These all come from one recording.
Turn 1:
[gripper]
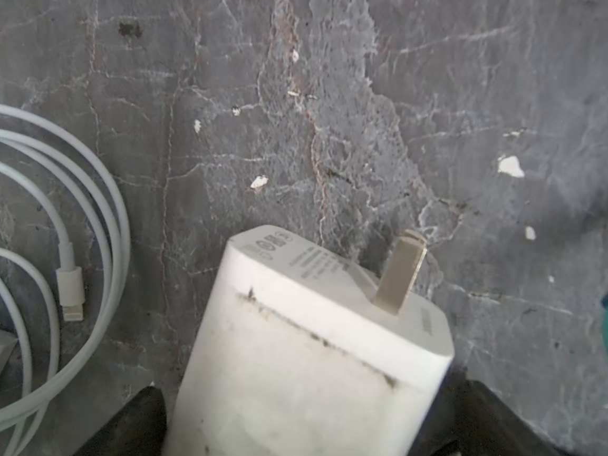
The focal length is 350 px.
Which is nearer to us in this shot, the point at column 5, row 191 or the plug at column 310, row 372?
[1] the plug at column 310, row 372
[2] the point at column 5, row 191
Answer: 1
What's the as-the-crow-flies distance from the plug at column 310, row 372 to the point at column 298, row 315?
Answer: 1.2 cm
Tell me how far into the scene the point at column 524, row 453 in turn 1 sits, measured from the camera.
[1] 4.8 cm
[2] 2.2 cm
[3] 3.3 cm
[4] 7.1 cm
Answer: 4
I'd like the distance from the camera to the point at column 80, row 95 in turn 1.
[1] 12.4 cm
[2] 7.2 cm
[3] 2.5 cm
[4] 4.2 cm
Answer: 1
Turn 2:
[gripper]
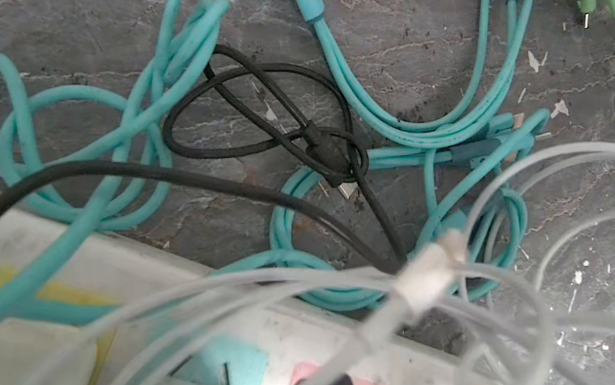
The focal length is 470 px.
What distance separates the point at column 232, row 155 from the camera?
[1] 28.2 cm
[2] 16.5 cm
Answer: 2
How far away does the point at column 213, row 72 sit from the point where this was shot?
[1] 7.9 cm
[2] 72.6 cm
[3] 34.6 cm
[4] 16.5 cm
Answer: 4
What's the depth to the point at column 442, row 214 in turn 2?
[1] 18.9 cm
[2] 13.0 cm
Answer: 1
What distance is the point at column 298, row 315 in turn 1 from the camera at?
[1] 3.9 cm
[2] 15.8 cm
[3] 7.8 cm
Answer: 3
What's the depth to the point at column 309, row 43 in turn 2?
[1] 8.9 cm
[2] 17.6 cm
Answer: 2
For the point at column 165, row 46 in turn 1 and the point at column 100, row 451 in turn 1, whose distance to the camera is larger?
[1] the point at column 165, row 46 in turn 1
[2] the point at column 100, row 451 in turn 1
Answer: 1
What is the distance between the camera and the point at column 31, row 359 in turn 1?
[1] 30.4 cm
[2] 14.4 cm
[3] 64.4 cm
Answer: 2
